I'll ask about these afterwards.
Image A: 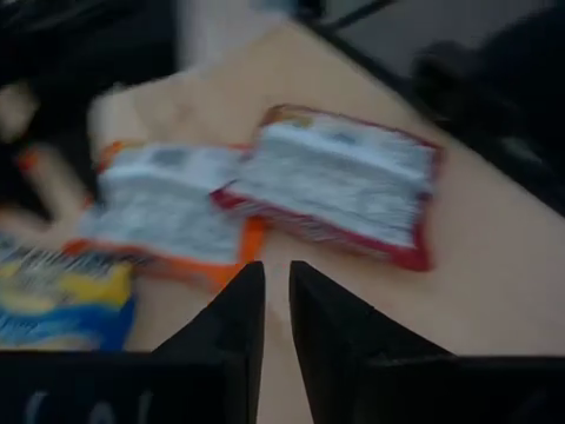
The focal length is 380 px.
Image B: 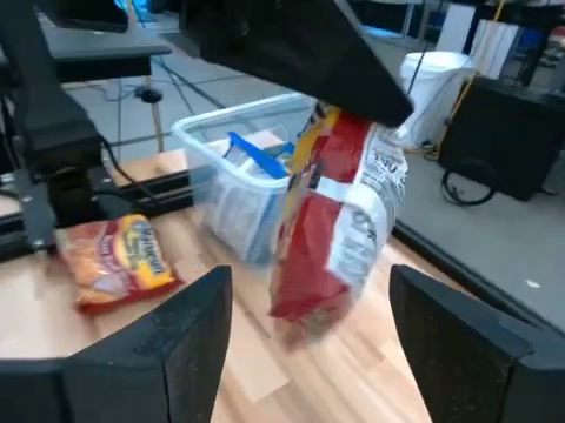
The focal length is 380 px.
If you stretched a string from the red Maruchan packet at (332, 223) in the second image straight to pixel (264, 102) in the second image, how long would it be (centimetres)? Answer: 43.4 cm
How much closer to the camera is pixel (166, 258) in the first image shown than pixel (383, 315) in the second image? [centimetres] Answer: 16.7 cm
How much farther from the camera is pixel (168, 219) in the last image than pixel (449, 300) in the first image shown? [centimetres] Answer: 29.7 cm
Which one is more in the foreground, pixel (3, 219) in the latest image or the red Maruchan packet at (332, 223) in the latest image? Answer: the red Maruchan packet at (332, 223) in the latest image
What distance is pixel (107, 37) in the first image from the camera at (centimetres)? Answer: 12.4 cm
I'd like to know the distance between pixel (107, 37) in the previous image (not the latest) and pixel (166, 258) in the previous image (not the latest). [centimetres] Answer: 16.8 cm
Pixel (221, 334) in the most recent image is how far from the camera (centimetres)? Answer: 9.0 cm
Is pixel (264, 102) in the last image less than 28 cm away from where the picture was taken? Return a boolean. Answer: false
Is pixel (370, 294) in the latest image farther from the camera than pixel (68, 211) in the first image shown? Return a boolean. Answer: true
